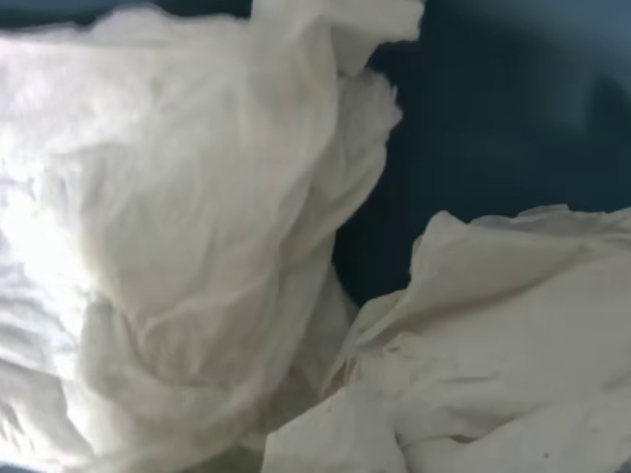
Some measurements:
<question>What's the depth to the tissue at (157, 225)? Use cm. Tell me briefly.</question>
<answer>10.0 cm.</answer>
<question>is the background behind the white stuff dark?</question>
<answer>yes, it's dark</answer>
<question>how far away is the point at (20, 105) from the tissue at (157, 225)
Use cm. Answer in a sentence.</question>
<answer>I'd say 3.6 cm.</answer>
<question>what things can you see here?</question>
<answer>two wrinkled pieces of white, tissue-like material on a dark blue surface.</answer>
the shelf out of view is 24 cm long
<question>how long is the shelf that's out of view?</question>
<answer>24 cm</answer>
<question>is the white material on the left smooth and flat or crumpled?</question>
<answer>crumpled</answer>
